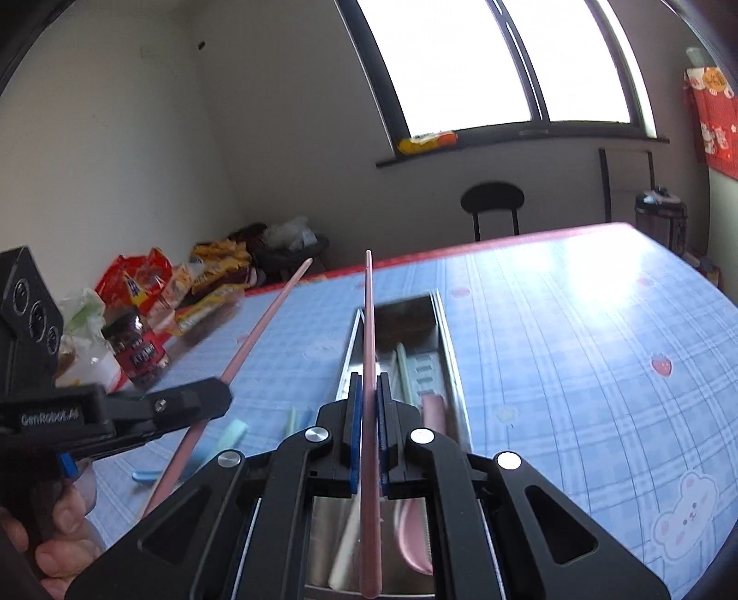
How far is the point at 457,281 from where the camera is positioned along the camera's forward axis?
0.400 m

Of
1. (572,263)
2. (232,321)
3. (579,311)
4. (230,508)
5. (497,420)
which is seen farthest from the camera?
(232,321)

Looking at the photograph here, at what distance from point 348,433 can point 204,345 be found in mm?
507

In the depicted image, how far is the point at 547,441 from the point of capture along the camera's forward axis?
0.151m

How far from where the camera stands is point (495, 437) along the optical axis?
173mm

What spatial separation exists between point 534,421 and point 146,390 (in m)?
0.574

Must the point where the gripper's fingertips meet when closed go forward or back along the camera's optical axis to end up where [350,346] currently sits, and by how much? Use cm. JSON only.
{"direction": "forward", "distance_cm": 13.8}

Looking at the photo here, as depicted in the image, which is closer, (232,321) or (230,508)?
(230,508)

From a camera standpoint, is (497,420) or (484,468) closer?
(484,468)

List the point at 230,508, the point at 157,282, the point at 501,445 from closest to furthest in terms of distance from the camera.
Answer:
the point at 230,508
the point at 501,445
the point at 157,282

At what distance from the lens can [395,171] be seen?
3.645ft

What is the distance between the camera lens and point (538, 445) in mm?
152

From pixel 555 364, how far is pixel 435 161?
107.9cm

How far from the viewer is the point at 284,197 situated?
4.169ft

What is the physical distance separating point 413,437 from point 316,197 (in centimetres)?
131.0

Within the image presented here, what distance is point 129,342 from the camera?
0.361 m

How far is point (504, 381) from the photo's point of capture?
215mm

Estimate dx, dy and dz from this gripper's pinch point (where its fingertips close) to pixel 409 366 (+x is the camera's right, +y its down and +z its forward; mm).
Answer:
(40, 22, 143)

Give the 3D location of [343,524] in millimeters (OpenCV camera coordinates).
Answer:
(-15, 135, 138)

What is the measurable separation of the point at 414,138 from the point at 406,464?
1.307 meters

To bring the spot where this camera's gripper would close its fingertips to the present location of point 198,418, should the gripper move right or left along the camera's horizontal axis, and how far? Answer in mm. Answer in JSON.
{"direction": "left", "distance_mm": 80}

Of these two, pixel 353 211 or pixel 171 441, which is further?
pixel 353 211

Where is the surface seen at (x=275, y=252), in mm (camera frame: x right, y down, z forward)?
(-375, -224, 1106)

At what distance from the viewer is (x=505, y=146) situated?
3.092 ft

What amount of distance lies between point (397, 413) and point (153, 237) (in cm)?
117.4

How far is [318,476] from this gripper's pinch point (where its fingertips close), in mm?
66

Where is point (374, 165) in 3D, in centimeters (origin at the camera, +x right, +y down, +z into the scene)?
(3.2, -61.4, 112.0)
